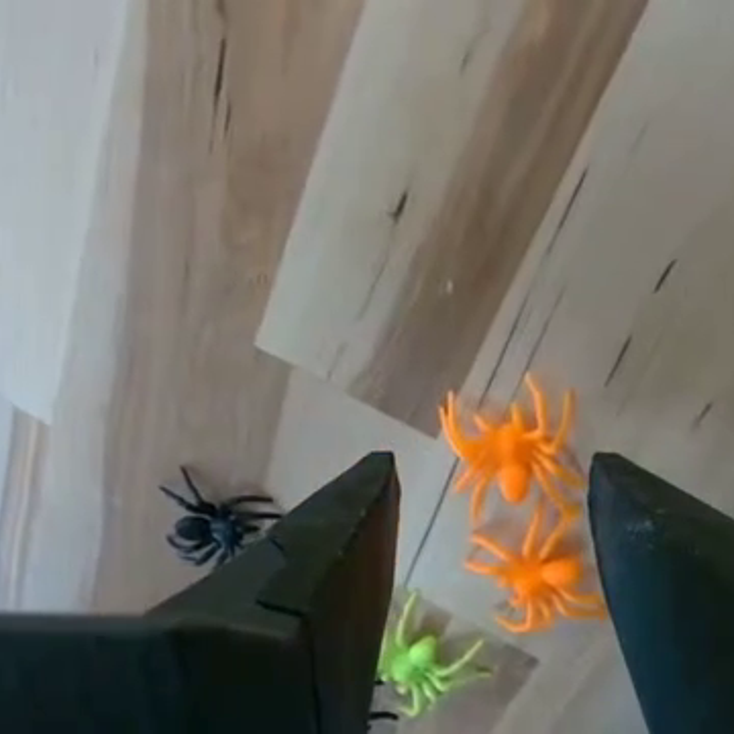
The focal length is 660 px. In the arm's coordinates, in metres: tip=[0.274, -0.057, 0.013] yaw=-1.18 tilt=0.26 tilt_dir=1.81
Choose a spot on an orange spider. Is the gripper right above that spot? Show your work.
Orange spider: at (510, 455)
Spot straight below the gripper: (521, 432)
Error right in the image ≈ -0.002 m
Error up in the image ≈ -0.006 m
Image right, in the arm's axes = (cos(yaw), sin(yaw)) = (cos(-1.18), sin(-1.18)) = (0.381, -0.925)
Image up, in the arm's axes = (-sin(yaw), cos(yaw)) = (0.925, 0.381)
Move = error right * image right + error up * image up = -0.002 * (0.381, -0.925) + (-0.006) * (0.925, 0.381) = (-0.006, 0.000) m
Target = tip + move = (0.274, -0.057) + (-0.006, 0.000) = (0.268, -0.057) m
Length of the move = sqrt((-0.006)^2 + 0.000^2) = 0.006 m
Lined up (within 0.02 m)? 0.006 < 0.02, so yes
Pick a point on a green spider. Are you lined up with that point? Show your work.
Green spider: at (421, 679)
Spot straight below the gripper: (521, 432)
Error right in the image ≈ -0.022 m
Error up in the image ≈ -0.069 m
Image right, in the arm's axes = (cos(yaw), sin(yaw)) = (cos(-1.18), sin(-1.18)) = (0.381, -0.925)
Image up, in the arm's axes = (-sin(yaw), cos(yaw)) = (0.925, 0.381)
Move = error right * image right + error up * image up = -0.022 * (0.381, -0.925) + (-0.069) * (0.925, 0.381) = (-0.072, -0.006) m
Target = tip + move = (0.274, -0.057) + (-0.072, -0.006) = (0.202, -0.063) m
Length of the move = sqrt((-0.072)^2 + (-0.006)^2) = 0.072 m
Lined up (within 0.02 m)? 0.072 >= 0.02, so no
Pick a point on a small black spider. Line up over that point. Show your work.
Small black spider: at (217, 527)
Spot straight below the gripper: (521, 432)
Error right in the image ≈ -0.073 m
Error up in the image ≈ -0.033 m
Image right, in the arm's axes = (cos(yaw), sin(yaw)) = (cos(-1.18), sin(-1.18)) = (0.381, -0.925)
Image up, in the arm's axes = (-sin(yaw), cos(yaw)) = (0.925, 0.381)
Move = error right * image right + error up * image up = -0.073 * (0.381, -0.925) + (-0.033) * (0.925, 0.381) = (-0.058, 0.055) m
Target = tip + move = (0.274, -0.057) + (-0.058, 0.055) = (0.216, -0.002) m
Length of the move = sqrt((-0.058)^2 + 0.055^2) = 0.080 m
Lined up before the move (within 0.02 m)? 0.080 >= 0.02, so no
